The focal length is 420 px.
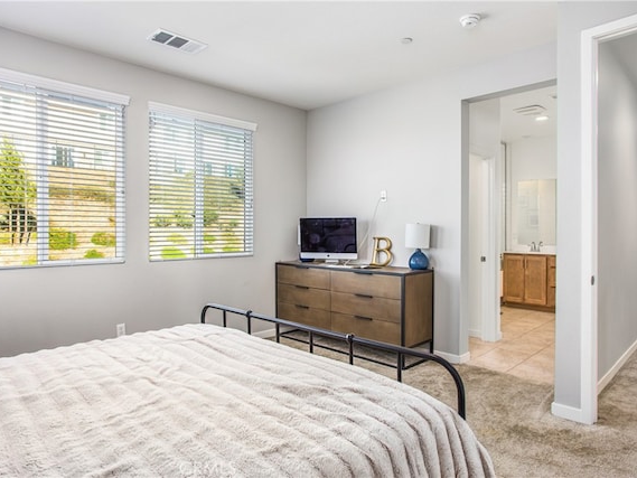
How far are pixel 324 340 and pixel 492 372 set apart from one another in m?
1.79

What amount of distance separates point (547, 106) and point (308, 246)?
3244mm

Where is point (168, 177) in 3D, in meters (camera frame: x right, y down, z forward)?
(-1.40, -0.58, 3.99)

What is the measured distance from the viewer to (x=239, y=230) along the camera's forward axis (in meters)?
4.57

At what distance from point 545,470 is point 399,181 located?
282 centimetres

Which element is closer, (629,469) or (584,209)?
(629,469)

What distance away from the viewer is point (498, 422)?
2562 millimetres

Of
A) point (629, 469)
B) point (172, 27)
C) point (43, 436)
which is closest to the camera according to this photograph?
point (43, 436)

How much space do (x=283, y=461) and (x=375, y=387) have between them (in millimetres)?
557

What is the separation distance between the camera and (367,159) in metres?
4.53

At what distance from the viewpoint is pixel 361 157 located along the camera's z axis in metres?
4.60

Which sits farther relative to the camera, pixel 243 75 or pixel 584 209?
pixel 243 75

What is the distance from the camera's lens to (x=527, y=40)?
317 cm

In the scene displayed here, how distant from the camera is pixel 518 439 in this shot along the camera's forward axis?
2349 mm

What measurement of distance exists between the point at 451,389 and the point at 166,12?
333 centimetres

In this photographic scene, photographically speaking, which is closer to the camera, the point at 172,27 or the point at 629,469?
the point at 629,469

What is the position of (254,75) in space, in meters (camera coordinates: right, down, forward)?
(-0.60, -1.55, 3.99)

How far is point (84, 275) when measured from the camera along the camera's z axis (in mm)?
3446

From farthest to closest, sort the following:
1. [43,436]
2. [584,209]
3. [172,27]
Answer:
[172,27] → [584,209] → [43,436]

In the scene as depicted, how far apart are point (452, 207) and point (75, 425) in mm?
3297

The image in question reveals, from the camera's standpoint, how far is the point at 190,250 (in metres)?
4.15

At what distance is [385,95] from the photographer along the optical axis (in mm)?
4348

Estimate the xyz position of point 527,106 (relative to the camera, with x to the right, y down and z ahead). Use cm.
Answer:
(247, -156, 486)
